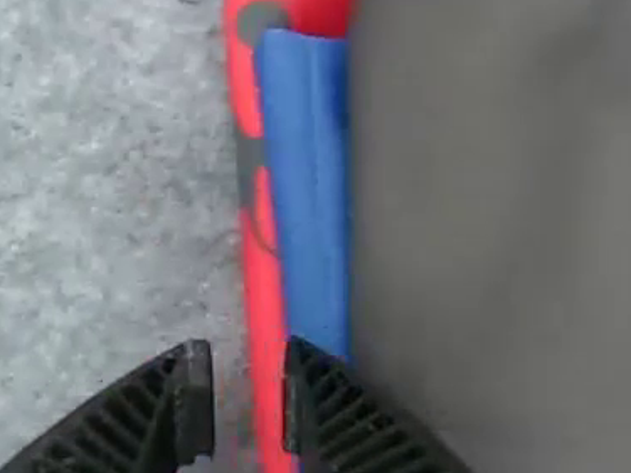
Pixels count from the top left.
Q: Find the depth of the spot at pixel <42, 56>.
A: 136 mm
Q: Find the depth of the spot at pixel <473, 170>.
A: 130 mm
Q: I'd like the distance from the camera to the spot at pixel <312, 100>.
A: 132 mm
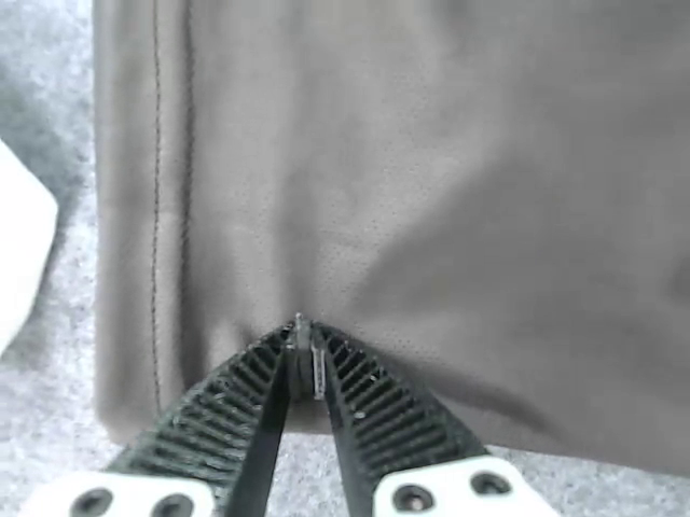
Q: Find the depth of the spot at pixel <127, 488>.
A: 83 mm
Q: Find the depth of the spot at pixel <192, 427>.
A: 102 mm
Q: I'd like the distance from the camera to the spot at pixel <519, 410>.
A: 140 mm
